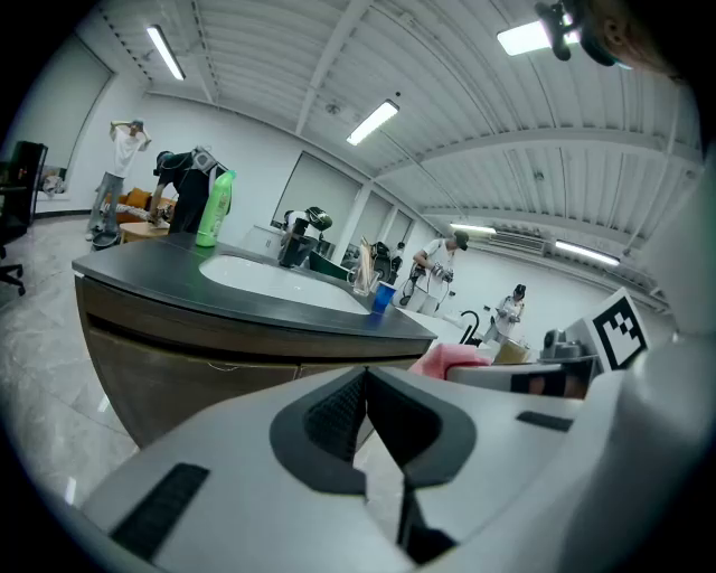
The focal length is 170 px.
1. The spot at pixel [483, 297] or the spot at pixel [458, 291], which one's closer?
The spot at pixel [483, 297], it seems.
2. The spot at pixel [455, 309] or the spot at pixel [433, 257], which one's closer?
The spot at pixel [433, 257], it seems.
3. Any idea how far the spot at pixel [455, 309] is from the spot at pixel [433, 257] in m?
Estimated: 3.29 m.
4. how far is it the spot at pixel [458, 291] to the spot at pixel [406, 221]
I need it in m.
They're about 2.58 m apart.
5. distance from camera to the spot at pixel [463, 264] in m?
Roughly 4.57 m from the viewpoint.
